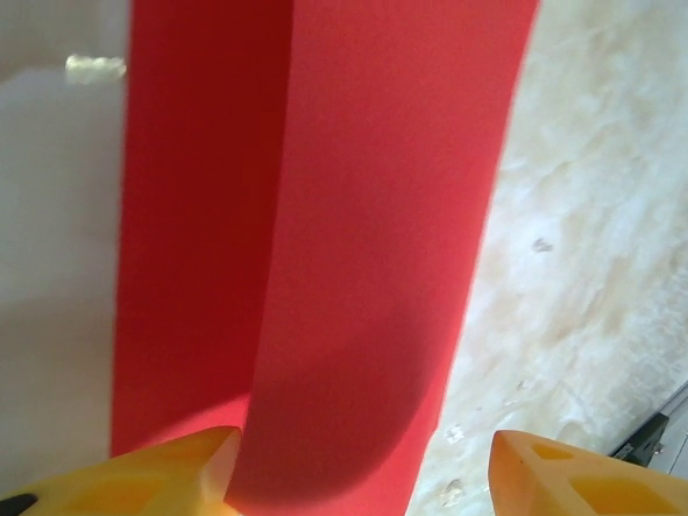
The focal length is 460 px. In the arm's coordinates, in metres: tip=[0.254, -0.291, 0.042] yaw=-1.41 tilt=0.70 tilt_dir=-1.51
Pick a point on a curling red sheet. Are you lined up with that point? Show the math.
Curling red sheet: at (309, 186)
Where the gripper would land, going straight down: (303, 387)
Offset right in the picture ≈ 0.008 m
Offset up in the picture ≈ 0.047 m
Picture right, in the arm's axes = (cos(yaw), sin(yaw)) = (cos(-1.41), sin(-1.41)) = (0.160, -0.987)
Picture up, in the arm's axes = (-sin(yaw), cos(yaw)) = (0.987, 0.160)
Move = offset right × picture right + offset up × picture up = 0.008 × (0.160, -0.987) + 0.047 × (0.987, 0.160) = (0.048, 0.000) m
Target = tip + move = (0.254, -0.291) + (0.048, 0.000) = (0.302, -0.291) m
Distance to move = √(0.048² + 0.000²) = 0.048 m
Lined up (within 0.02 m)? 0.048 ≥ 0.02, so no
